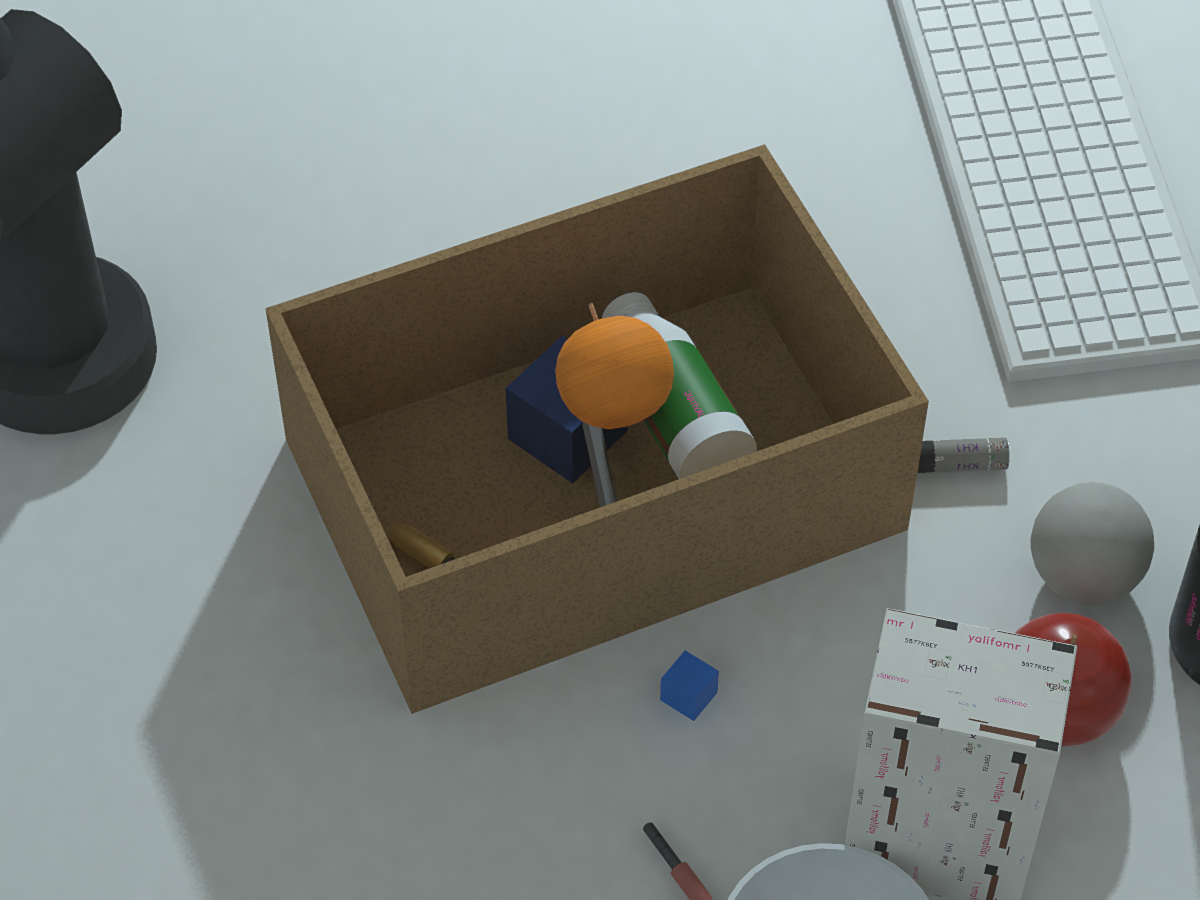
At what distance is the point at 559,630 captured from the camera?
1466 mm

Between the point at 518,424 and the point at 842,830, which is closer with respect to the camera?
the point at 842,830

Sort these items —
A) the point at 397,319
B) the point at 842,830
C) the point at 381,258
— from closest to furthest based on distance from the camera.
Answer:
the point at 842,830, the point at 397,319, the point at 381,258

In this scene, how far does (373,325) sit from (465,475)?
10.5cm

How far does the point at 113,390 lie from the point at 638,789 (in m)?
0.388

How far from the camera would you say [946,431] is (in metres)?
1.581

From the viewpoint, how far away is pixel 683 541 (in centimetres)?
144.9

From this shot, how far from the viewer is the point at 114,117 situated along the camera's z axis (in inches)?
57.36

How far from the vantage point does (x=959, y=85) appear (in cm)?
172.0

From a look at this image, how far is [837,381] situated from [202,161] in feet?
1.432

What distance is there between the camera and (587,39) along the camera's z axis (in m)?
1.768

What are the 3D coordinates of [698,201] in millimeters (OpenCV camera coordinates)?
(56, -141, 1556)

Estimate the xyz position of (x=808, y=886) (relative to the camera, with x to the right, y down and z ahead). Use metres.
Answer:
(0.106, 0.222, 1.390)

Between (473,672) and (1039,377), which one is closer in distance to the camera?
(473,672)

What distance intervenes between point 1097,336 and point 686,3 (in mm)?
375

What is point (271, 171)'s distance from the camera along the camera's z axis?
170.0cm

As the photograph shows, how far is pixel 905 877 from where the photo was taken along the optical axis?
137.0cm

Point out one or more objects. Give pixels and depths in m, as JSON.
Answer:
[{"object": "keyboard", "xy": [1055, 185], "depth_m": 1.671}, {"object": "battery", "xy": [964, 455], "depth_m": 1.550}]
